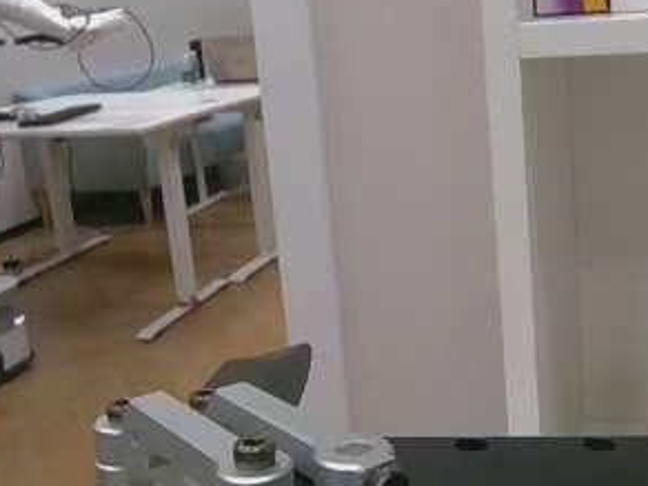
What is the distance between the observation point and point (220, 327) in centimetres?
312.1

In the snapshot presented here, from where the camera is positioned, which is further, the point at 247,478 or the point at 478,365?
the point at 478,365

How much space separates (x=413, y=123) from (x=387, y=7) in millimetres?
96

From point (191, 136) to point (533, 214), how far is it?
13.903ft

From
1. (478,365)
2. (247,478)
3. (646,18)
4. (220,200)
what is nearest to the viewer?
(247,478)

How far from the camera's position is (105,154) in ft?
14.516

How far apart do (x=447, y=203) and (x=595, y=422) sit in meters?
0.220

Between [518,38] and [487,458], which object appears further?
[518,38]

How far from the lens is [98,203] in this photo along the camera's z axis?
4.651 metres

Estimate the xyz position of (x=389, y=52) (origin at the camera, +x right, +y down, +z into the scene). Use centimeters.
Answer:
(5.4, -15.6, 70.4)

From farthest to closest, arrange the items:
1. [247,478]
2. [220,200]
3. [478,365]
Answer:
[220,200] → [478,365] → [247,478]

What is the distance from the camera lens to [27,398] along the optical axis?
9.041ft

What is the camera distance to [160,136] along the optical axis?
10.095 feet

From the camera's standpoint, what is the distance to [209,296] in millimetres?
3426

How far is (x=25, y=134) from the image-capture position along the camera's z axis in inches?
123.71

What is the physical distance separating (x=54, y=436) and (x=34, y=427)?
10.4cm

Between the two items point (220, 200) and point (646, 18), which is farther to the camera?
point (220, 200)

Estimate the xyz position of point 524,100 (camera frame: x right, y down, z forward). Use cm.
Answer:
(10.6, -7.5, 44.6)

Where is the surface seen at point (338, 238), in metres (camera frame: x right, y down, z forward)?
(0.015, -0.005, 0.768)

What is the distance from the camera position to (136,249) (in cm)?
415.7

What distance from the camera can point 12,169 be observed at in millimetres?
4441

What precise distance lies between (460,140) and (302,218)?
0.155 m

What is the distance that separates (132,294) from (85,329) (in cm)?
34.6
